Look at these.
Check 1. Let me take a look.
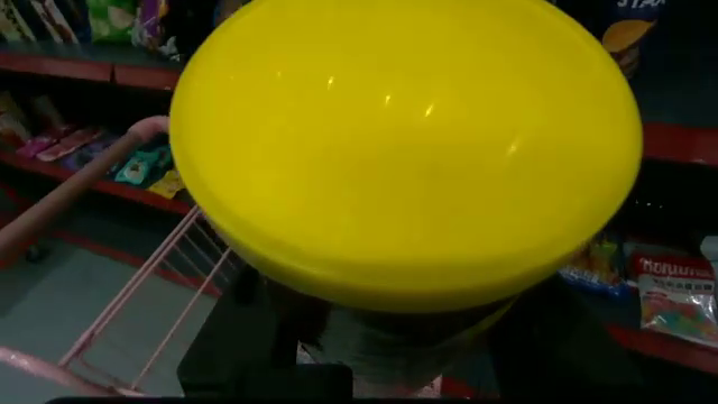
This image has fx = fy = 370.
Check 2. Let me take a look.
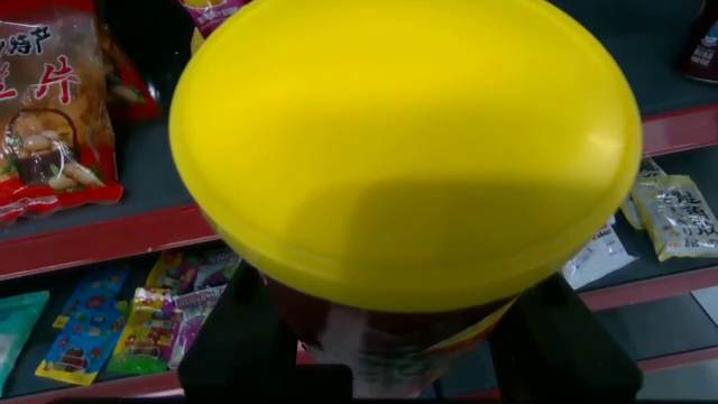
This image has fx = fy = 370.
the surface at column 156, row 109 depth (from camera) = 0.45m.
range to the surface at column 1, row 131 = 0.34m.
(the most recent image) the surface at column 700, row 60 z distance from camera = 0.36m.
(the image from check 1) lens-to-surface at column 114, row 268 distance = 1.54m.
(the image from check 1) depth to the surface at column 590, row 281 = 0.70m.
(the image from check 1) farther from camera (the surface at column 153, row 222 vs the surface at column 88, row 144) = The surface at column 153, row 222.
